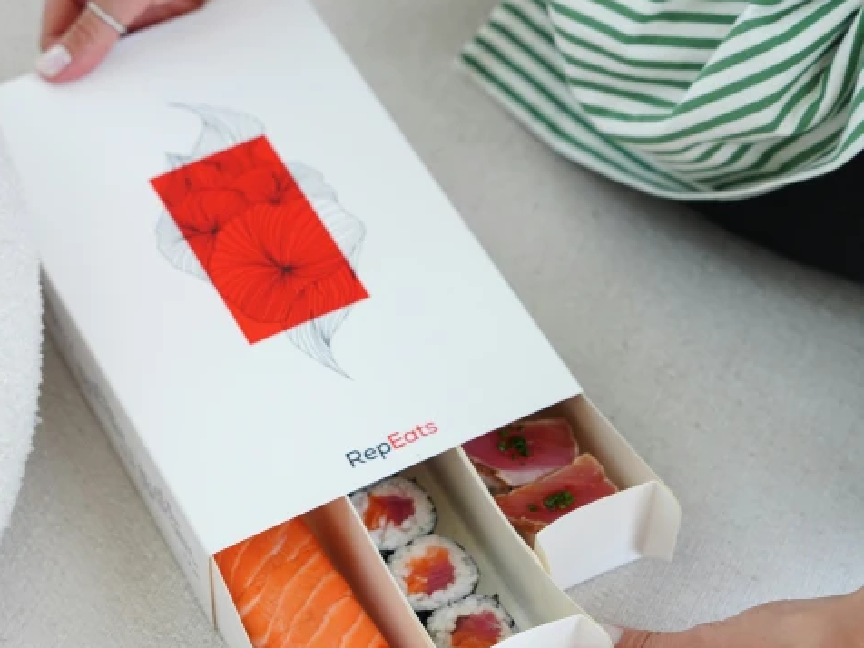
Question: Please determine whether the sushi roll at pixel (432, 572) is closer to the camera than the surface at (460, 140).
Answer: yes

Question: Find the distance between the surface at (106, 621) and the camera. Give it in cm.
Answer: 74.5

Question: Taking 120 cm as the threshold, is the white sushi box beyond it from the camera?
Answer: no

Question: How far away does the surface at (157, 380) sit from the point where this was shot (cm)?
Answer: 72.4

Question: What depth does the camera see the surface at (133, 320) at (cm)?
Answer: 73.8

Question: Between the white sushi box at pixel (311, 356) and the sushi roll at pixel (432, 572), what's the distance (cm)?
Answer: 8.6

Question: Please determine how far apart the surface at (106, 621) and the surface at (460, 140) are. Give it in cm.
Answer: 26.1

